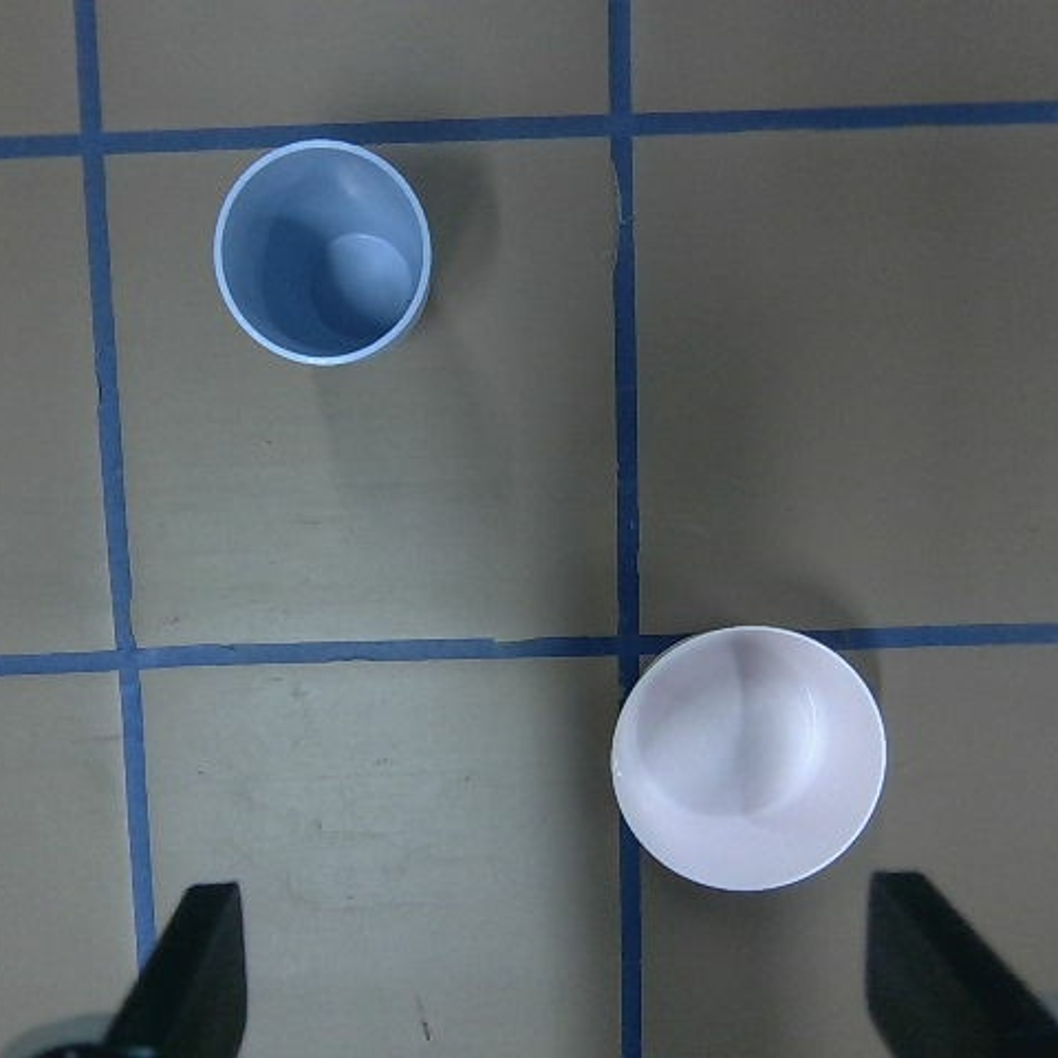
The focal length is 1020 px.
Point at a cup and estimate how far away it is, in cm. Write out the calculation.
Location: (750, 732)
Edges: (611, 758), (884, 758)
Span in pixels = 884 - 611 = 273 px
Physical span ≈ 11.9 cm
Distance = focal length × physical span / span in pixels = 1020 × 11.9 / 273 = 44.5 cm
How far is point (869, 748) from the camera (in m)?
0.45
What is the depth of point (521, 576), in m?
0.48
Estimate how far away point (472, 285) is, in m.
0.47
